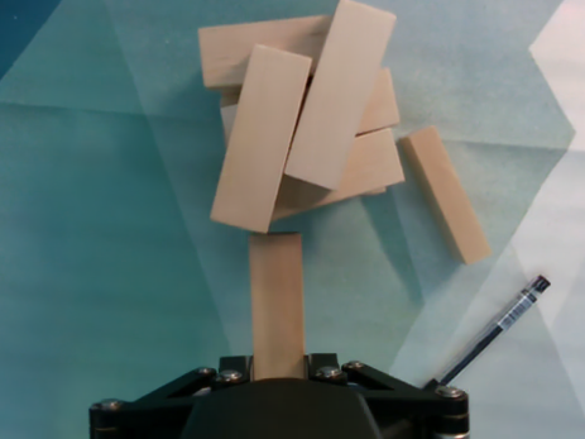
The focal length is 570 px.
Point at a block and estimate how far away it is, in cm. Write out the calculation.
Location: (422, 146)
Edges: (416, 133), (475, 260)
Span in the image = √((475 − 416)² + (260 − 133)²) = 140 px
Real span ≈ 7.4 cm
Distance = focal length × real span ÷ span in the image = 570 × 7.4 ÷ 140 = 30.1 cm
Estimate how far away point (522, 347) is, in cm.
33.2
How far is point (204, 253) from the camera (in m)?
0.327
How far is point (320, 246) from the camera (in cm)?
32.7
